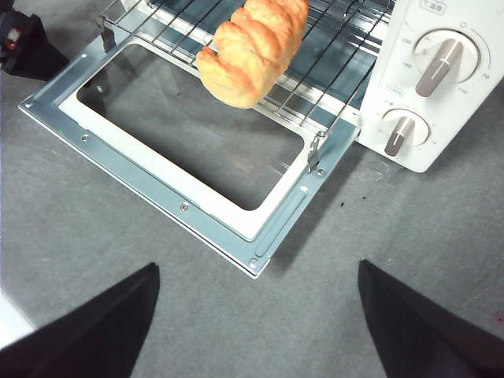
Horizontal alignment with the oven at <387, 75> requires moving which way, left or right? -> right
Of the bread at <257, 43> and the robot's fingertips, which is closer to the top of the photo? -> The bread at <257, 43>.
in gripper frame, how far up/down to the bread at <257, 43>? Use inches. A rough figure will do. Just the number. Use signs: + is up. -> 3
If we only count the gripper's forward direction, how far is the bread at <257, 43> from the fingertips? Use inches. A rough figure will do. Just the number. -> 7
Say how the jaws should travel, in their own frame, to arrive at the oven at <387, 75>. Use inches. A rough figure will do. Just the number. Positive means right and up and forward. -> (3, 2, 6)
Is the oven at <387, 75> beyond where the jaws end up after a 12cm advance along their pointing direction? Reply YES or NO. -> YES.
